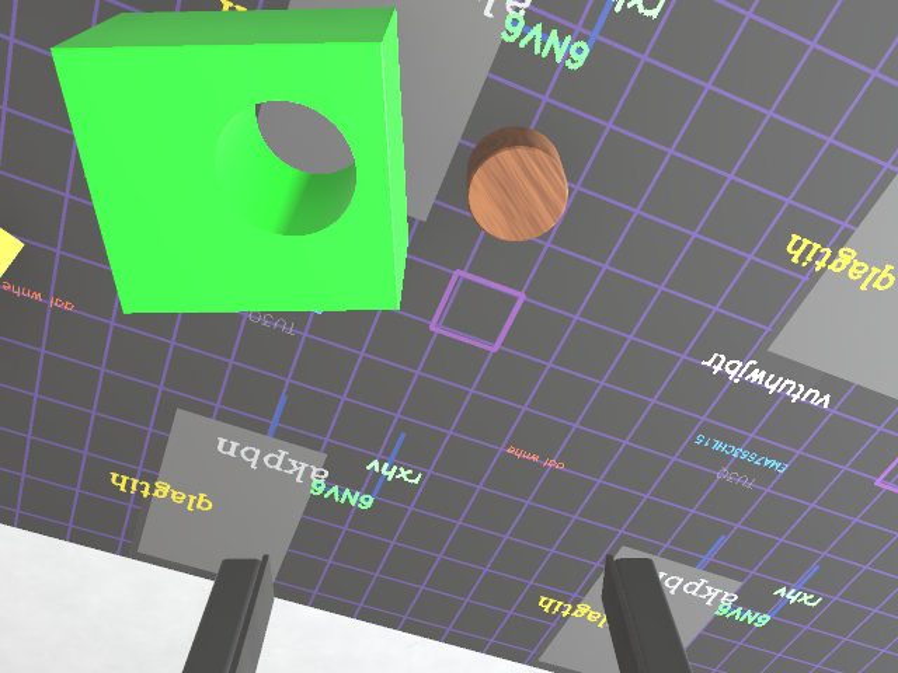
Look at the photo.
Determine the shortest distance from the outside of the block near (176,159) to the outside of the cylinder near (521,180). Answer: 25 millimetres
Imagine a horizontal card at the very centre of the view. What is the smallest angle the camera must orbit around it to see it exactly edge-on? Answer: 58°
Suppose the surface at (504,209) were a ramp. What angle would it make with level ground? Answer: 0°
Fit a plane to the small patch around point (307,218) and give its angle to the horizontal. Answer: 90°
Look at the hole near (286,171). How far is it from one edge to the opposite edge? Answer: 46 millimetres
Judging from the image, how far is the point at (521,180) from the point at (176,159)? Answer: 121 millimetres
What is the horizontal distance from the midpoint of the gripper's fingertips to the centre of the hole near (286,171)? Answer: 60 millimetres
